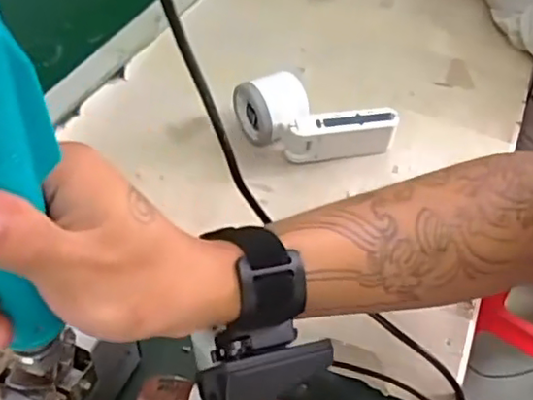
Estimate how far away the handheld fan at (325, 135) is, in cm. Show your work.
Opposite edges: (233, 91), (388, 148)
Physical size ≈ 15.4 cm
Size in the image = √((388 − 233)² + (148 − 91)²) = 165 px
Focal length ≈ 620 px
Depth = focal length × physical size ÷ size in the image = 620 × 15.4 ÷ 165 = 57.9 cm
